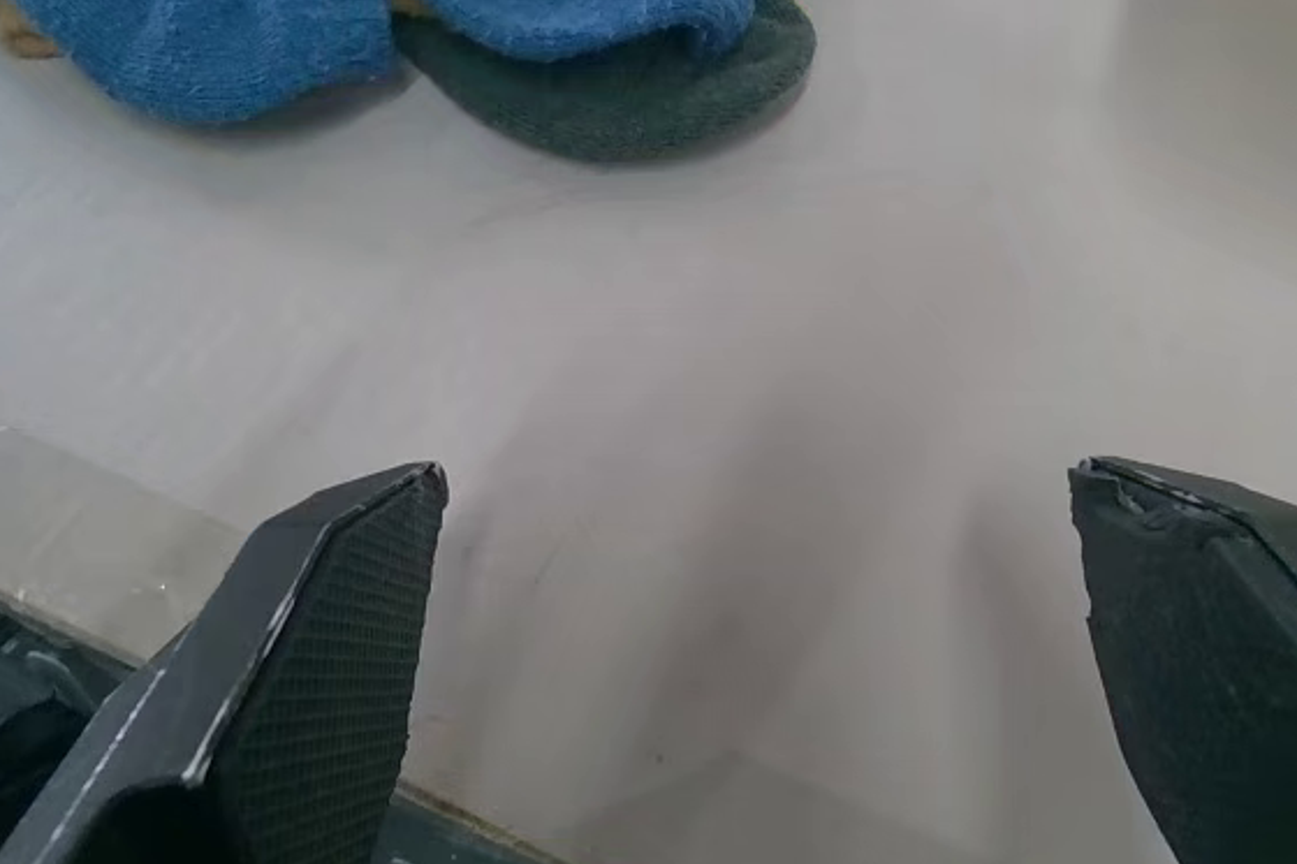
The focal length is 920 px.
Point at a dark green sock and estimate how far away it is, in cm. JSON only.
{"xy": [638, 89], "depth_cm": 16.0}
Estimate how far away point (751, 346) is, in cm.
14.5
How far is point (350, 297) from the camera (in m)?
0.152
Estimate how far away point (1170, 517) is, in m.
0.081
